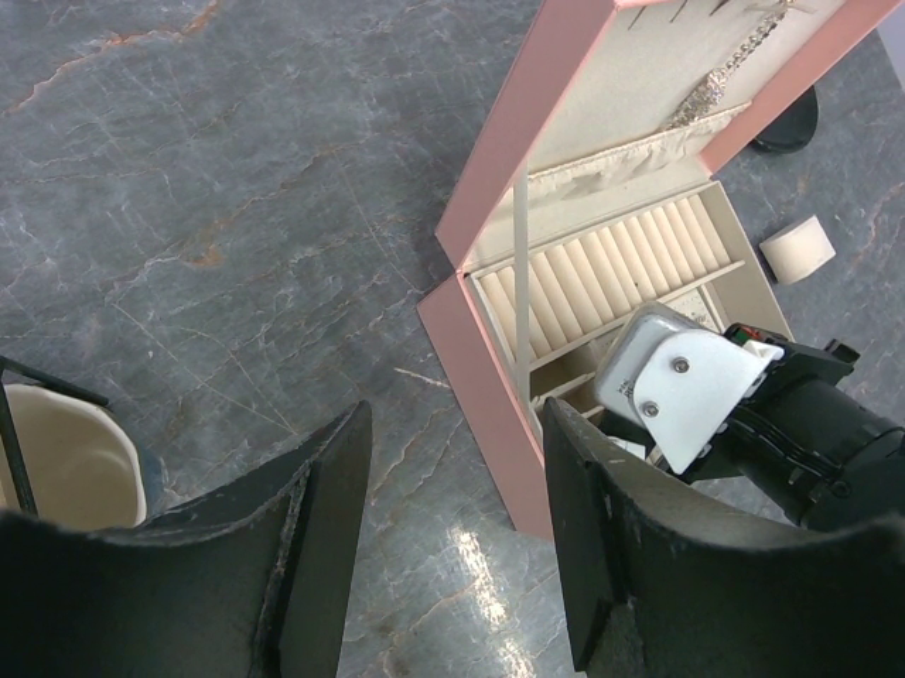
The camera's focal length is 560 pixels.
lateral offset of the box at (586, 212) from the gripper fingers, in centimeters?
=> 8.3 cm to the right
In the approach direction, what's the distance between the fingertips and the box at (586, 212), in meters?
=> ~0.211 m
